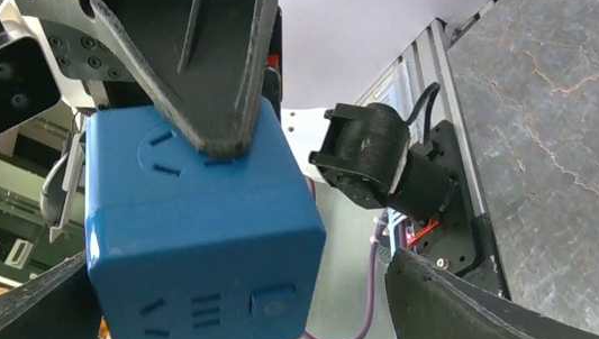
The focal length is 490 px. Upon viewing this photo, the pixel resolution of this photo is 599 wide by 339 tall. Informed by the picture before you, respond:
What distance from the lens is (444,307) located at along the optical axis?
10.6 cm

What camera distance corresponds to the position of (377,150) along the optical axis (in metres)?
0.448

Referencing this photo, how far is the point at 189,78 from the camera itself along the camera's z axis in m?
0.146

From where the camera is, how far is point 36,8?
0.179 m

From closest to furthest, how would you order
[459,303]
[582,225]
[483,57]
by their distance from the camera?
1. [459,303]
2. [582,225]
3. [483,57]

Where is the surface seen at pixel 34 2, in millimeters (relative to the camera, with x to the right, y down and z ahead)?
(-99, -63, 176)

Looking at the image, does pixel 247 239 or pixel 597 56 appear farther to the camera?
pixel 597 56

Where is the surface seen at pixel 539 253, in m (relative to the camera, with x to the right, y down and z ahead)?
(0.190, 0.068, 0.402)

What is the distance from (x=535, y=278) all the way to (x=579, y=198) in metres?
0.071

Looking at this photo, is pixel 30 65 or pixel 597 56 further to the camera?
pixel 597 56

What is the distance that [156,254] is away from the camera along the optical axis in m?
0.110

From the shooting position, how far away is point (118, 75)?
0.701ft

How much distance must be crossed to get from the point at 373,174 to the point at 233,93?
1.023ft

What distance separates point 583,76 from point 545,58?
0.059 meters

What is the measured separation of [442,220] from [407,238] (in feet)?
0.196

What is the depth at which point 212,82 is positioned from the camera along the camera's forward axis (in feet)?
0.474

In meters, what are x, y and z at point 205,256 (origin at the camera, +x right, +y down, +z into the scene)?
(-0.023, 0.021, 0.114)

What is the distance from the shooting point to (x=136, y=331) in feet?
0.410

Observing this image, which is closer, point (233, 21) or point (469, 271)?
point (233, 21)

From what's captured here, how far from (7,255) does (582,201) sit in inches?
191.81

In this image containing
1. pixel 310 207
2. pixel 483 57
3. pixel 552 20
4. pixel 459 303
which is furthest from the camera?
pixel 483 57

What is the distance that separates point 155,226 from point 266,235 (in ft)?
0.088

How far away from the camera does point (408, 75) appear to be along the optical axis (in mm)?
723
